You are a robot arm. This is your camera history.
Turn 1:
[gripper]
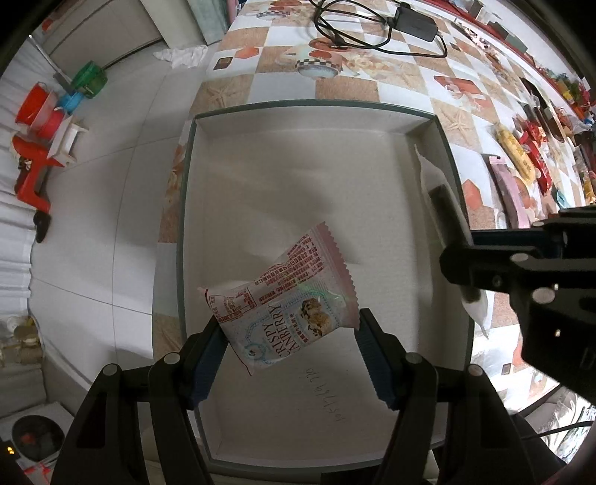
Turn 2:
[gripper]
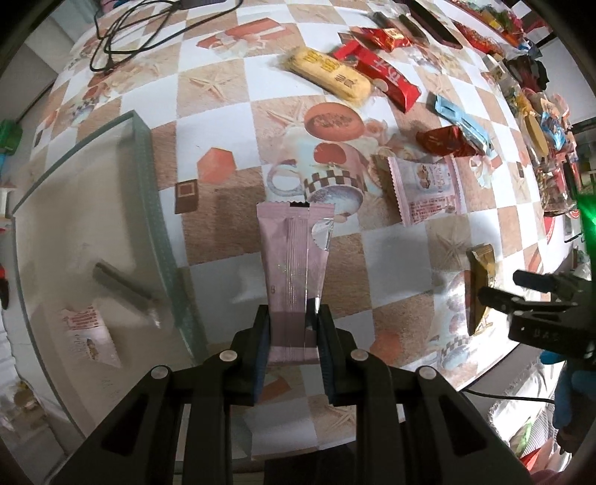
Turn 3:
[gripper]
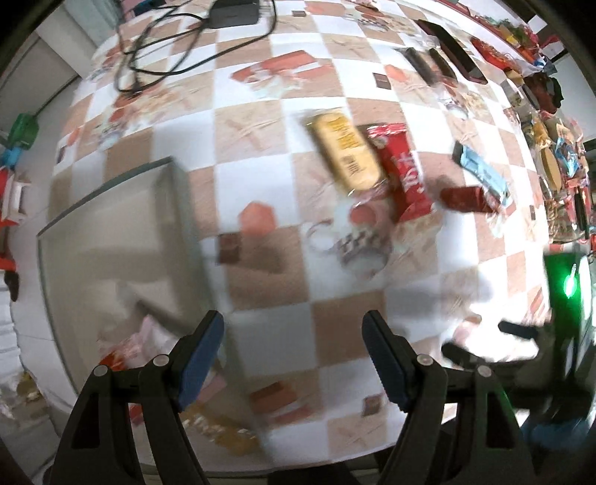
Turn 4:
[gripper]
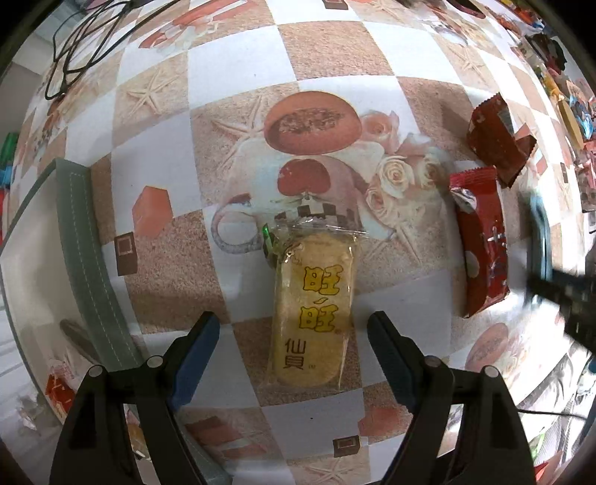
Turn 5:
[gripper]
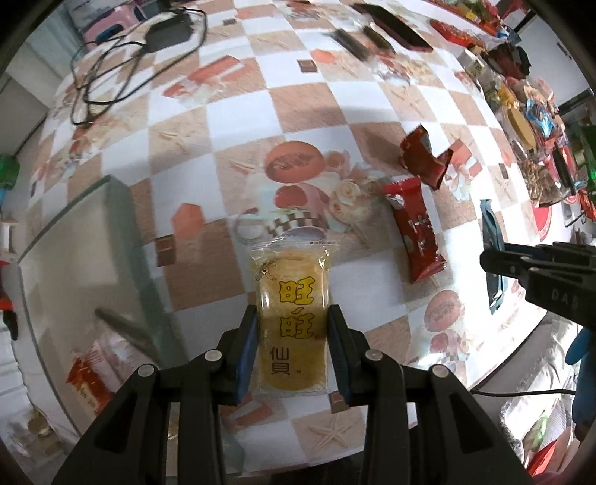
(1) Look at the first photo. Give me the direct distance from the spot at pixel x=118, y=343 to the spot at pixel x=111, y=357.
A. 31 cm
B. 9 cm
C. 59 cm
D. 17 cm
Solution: B.
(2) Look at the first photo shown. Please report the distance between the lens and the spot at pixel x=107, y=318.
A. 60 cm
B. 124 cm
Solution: A.
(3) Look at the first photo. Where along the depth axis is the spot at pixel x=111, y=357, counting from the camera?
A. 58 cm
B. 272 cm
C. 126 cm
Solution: A.
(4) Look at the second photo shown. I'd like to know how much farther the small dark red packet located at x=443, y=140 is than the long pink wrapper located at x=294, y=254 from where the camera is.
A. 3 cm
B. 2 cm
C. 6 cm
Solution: C.
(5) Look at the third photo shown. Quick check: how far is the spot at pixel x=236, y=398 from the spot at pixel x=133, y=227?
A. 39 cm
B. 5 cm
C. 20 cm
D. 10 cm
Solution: C.
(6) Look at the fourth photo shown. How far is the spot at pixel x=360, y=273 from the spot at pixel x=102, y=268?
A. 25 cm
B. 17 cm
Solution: B.
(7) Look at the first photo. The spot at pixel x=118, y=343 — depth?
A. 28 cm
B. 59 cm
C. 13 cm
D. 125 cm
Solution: B.
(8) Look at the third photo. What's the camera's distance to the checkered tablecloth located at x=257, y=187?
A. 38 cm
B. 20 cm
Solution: B.
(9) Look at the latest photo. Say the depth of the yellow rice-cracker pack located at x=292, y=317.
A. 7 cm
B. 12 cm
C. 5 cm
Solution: B.
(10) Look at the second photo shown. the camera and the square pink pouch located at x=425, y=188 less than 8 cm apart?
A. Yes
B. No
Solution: B.
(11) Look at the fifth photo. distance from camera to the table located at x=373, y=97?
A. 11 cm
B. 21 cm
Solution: B.
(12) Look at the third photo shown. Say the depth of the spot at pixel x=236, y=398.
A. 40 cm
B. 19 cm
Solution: B.
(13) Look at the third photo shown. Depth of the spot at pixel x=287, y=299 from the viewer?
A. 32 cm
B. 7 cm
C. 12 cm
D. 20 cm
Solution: D.
